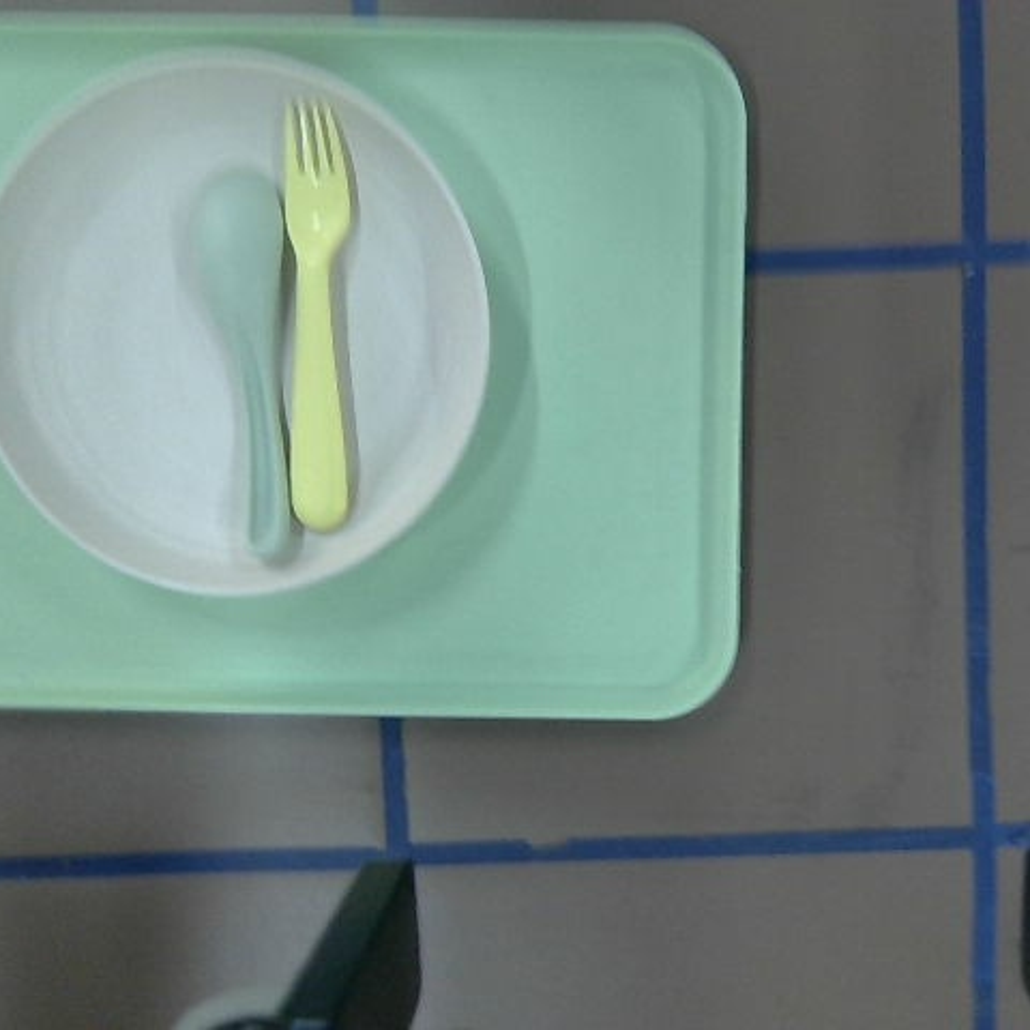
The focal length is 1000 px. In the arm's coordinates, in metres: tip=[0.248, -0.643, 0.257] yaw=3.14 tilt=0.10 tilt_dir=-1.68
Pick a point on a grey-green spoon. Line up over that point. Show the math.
Grey-green spoon: pixel (237, 224)
Where the gripper would land: (668, 659)
Offset right in the image ~ -0.162 m
Offset up in the image ~ 0.176 m
Image right, in the arm's axes = (cos(yaw), sin(yaw)) = (cos(3.14), sin(3.14)) = (-1.000, 0.002)
Image up, in the arm's axes = (-sin(yaw), cos(yaw)) = (-0.002, -1.000)
Move = offset right * image right + offset up * image up = -0.162 * (-1.000, 0.002) + 0.176 * (-0.002, -1.000) = (0.162, -0.176) m
Target = tip + move = (0.248, -0.643) + (0.162, -0.176) = (0.410, -0.819) m
Length of the move = sqrt(0.162**2 + (-0.176)**2) = 0.239 m
Lined up to begin with (within 0.02 m)? 0.239 >= 0.02, so no
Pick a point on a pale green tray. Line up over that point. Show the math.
Pale green tray: pixel (565, 589)
Where the gripper would land: (668, 659)
Offset right in the image ~ -0.042 m
Offset up in the image ~ 0.031 m
Image right, in the arm's axes = (cos(yaw), sin(yaw)) = (cos(3.14), sin(3.14)) = (-1.000, 0.002)
Image up, in the arm's axes = (-sin(yaw), cos(yaw)) = (-0.002, -1.000)
Move = offset right * image right + offset up * image up = -0.042 * (-1.000, 0.002) + 0.031 * (-0.002, -1.000) = (0.042, -0.031) m
Target = tip + move = (0.248, -0.643) + (0.042, -0.031) = (0.290, -0.674) m
Length of the move = sqrt(0.042**2 + (-0.031)**2) = 0.052 m
Lined up to begin with (within 0.02 m)? 0.052 >= 0.02, so no
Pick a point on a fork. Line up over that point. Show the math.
Fork: pixel (318, 202)
Where the gripper would land: (668, 659)
Offset right in the image ~ -0.132 m
Offset up in the image ~ 0.185 m
Image right, in the arm's axes = (cos(yaw), sin(yaw)) = (cos(3.14), sin(3.14)) = (-1.000, 0.002)
Image up, in the arm's axes = (-sin(yaw), cos(yaw)) = (-0.002, -1.000)
Move = offset right * image right + offset up * image up = -0.132 * (-1.000, 0.002) + 0.185 * (-0.002, -1.000) = (0.132, -0.185) m
Target = tip + move = (0.248, -0.643) + (0.132, -0.185) = (0.380, -0.828) m
Length of the move = sqrt(0.132**2 + (-0.185)**2) = 0.227 m
Lined up to begin with (within 0.02 m)? 0.227 >= 0.02, so no
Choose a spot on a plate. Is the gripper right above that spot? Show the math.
Plate: pixel (99, 363)
Where the gripper would land: (668, 659)
Offset right in the image ~ -0.225 m
Offset up in the image ~ 0.127 m
Image right, in the arm's axes = (cos(yaw), sin(yaw)) = (cos(3.14), sin(3.14)) = (-1.000, 0.002)
Image up, in the arm's axes = (-sin(yaw), cos(yaw)) = (-0.002, -1.000)
Move = offset right * image right + offset up * image up = -0.225 * (-1.000, 0.002) + 0.127 * (-0.002, -1.000) = (0.225, -0.127) m
Target = tip + move = (0.248, -0.643) + (0.225, -0.127) = (0.473, -0.770) m
Length of the move = sqrt(0.225**2 + (-0.127)**2) = 0.258 m
Lined up (within 0.02 m)? 0.258 >= 0.02, so no
